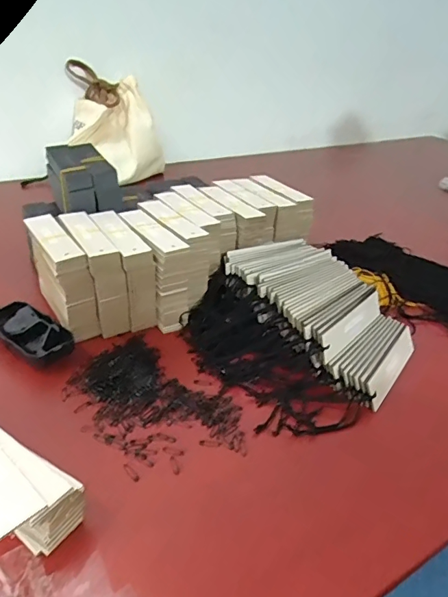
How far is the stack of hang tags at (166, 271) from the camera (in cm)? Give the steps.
Edges: (136, 209), (178, 330)
Physical span ≈ 15.5 cm
Apparent span = √((178 − 136)² + (330 − 209)²) = 128 px
Focal length ≈ 460 px
Distance = focal length × physical span / apparent span = 460 × 15.5 / 128 = 55.7 cm
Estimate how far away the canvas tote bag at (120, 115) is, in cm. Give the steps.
Edges: (81, 60), (120, 185)
Physical span ≈ 28.0 cm
Apparent span = √((120 − 81)² + (185 − 60)²) = 131 px
Distance = focal length × physical span / apparent span = 460 × 28.0 / 131 = 98.3 cm
